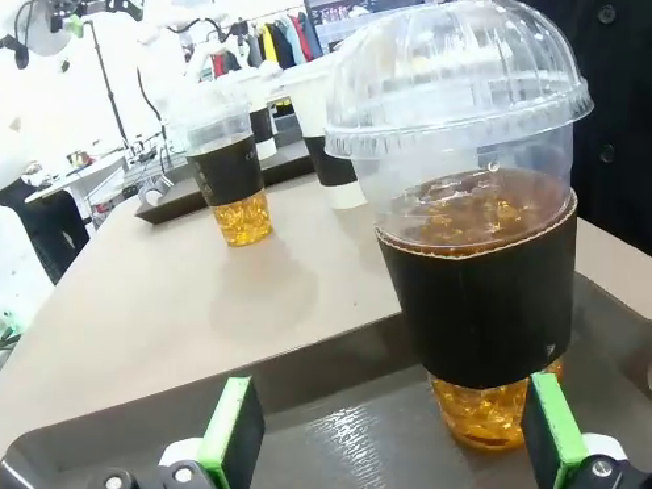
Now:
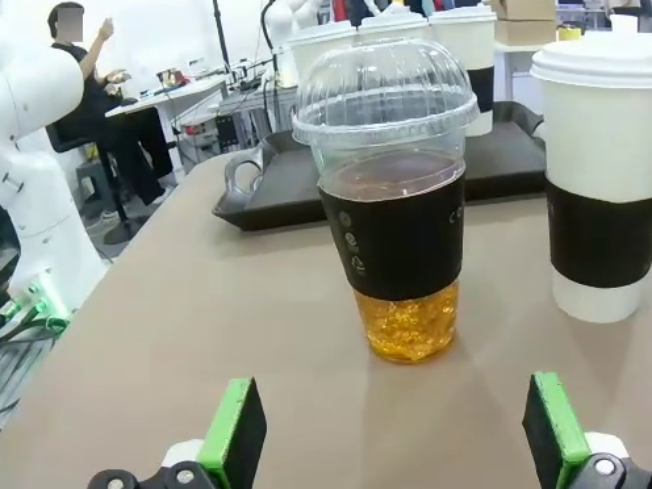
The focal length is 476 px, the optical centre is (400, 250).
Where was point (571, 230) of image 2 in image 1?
[317, 157]
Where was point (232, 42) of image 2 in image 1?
[126, 121]
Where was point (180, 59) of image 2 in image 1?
[84, 141]
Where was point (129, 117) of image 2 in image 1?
[46, 202]
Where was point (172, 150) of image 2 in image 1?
[88, 225]
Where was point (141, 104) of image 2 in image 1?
[55, 187]
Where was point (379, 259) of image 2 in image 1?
[216, 182]
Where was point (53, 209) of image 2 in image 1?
[17, 248]
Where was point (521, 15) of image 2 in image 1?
hidden
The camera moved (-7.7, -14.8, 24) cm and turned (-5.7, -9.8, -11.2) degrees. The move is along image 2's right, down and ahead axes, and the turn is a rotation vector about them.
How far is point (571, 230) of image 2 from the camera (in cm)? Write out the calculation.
Same point in image 1: (317, 157)
Lens distortion: too large to triangulate
Estimated depth ≈ 26.6 cm
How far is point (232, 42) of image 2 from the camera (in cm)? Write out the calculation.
Same point in image 1: (126, 121)
Lens distortion: too large to triangulate
Estimated depth ≈ 228.1 cm
